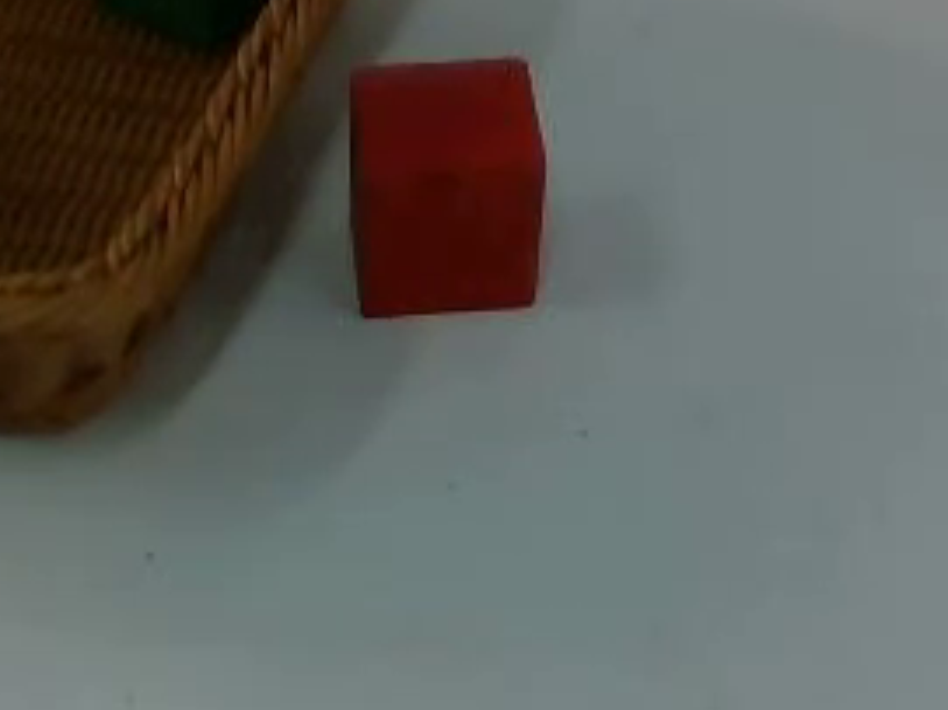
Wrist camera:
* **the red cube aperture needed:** 0.050 meters
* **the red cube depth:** 0.562 meters
